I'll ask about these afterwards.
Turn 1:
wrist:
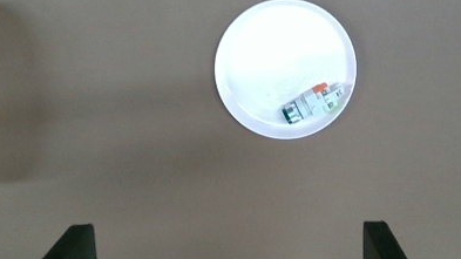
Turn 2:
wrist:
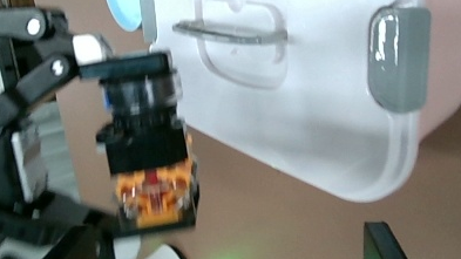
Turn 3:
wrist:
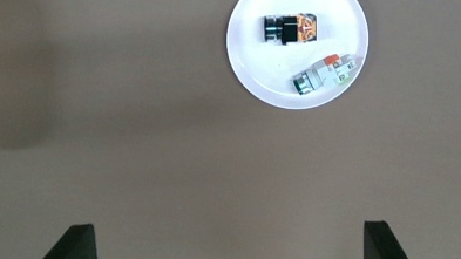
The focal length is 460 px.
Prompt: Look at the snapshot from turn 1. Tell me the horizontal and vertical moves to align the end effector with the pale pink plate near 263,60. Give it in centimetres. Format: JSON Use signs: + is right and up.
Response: {"right_cm": 2.0, "up_cm": 1.6}

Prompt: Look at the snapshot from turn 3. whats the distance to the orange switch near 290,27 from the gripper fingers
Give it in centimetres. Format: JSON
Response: {"value_cm": 43.4}

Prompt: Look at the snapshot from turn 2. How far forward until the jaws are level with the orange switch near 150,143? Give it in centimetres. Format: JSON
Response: {"value_cm": 1.8}

